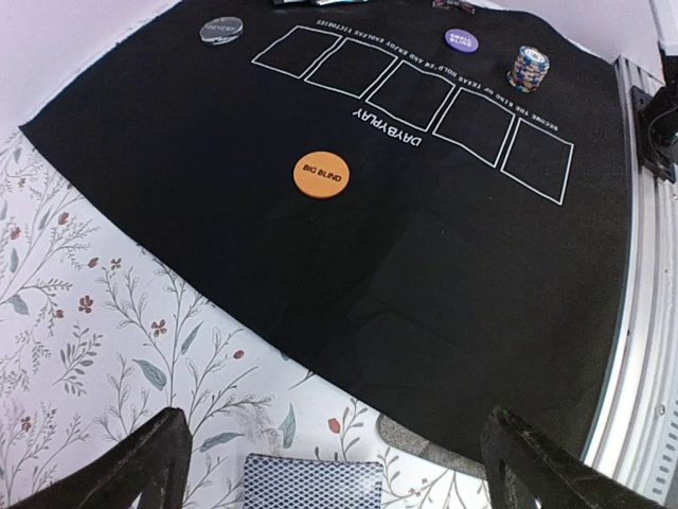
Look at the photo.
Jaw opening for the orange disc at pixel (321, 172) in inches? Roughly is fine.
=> roughly 2 inches
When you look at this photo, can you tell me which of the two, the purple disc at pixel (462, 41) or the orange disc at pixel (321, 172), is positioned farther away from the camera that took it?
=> the purple disc
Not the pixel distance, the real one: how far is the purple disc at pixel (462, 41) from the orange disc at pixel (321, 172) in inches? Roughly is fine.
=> roughly 12 inches
